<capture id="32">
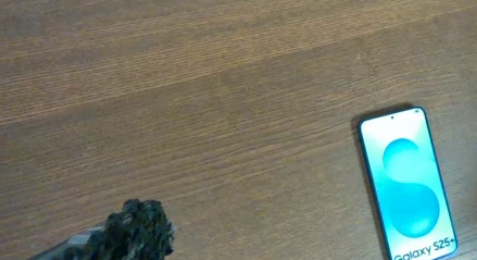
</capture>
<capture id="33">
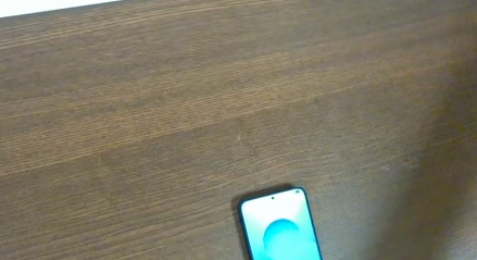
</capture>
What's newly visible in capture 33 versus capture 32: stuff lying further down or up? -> up
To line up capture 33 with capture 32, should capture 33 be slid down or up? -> up
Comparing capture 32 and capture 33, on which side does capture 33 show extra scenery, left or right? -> right
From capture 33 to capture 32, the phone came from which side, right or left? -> left
